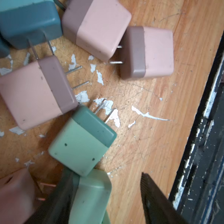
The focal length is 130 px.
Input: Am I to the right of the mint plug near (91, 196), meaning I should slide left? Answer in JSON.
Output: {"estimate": true}
